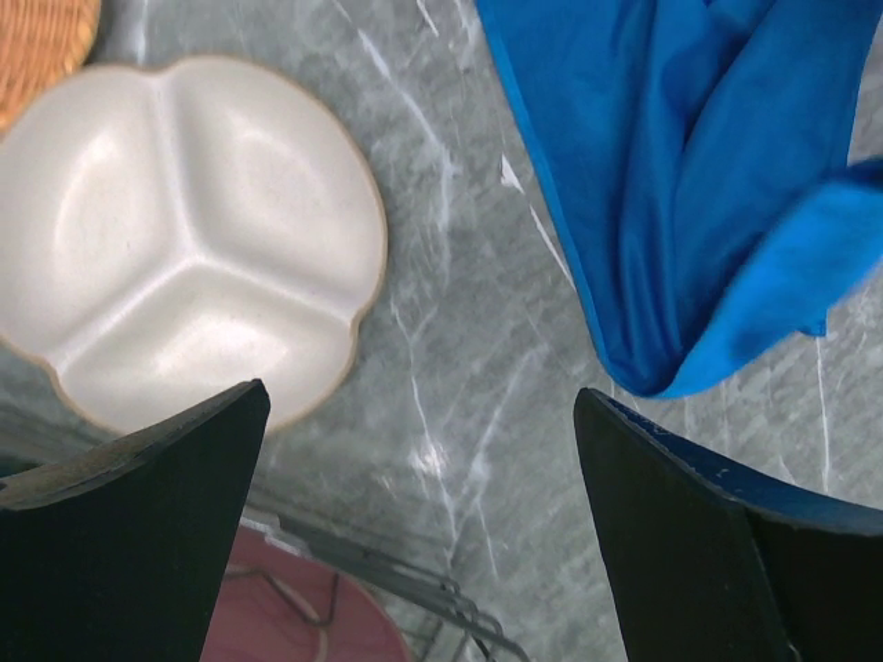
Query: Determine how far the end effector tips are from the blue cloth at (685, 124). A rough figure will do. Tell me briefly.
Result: The blue cloth lies roughly 26 centimetres from the fingertips.
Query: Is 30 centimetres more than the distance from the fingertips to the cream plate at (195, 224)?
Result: Yes
